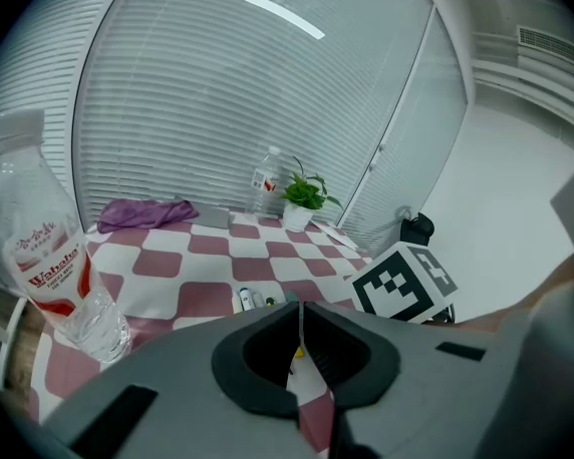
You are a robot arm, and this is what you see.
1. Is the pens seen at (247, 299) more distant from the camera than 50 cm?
No.
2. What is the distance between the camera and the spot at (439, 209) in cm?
The z-distance from the camera to the spot at (439, 209) is 107.3 cm.
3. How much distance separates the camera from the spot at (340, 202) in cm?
The distance between the lens and the spot at (340, 202) is 72.4 cm.
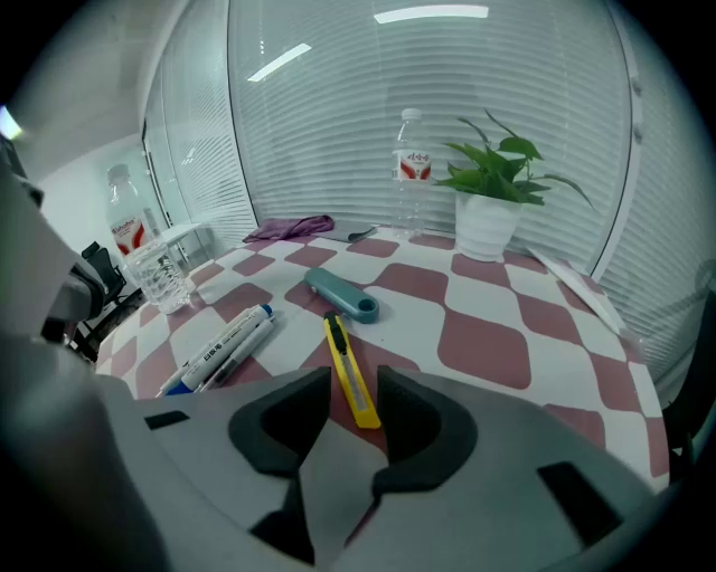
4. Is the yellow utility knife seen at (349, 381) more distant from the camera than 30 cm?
No.
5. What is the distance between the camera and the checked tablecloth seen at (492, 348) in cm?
The z-distance from the camera to the checked tablecloth seen at (492, 348) is 11.6 cm.
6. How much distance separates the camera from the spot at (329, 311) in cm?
The distance between the lens and the spot at (329, 311) is 16.0 cm.
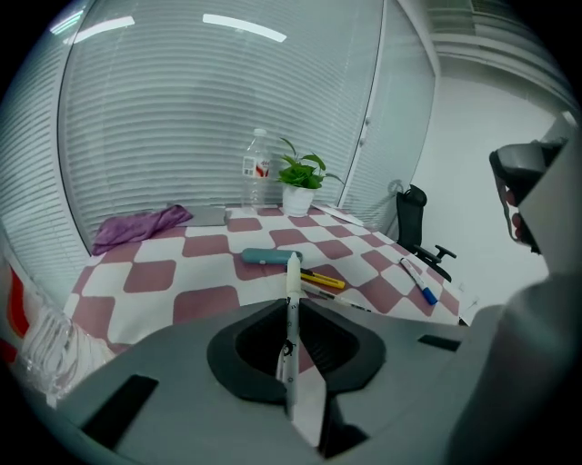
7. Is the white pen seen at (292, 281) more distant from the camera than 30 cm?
No.
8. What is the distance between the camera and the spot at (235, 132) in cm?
The z-distance from the camera to the spot at (235, 132) is 33.4 cm.
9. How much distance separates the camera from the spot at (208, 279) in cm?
The distance between the lens and the spot at (208, 279) is 17.7 cm.
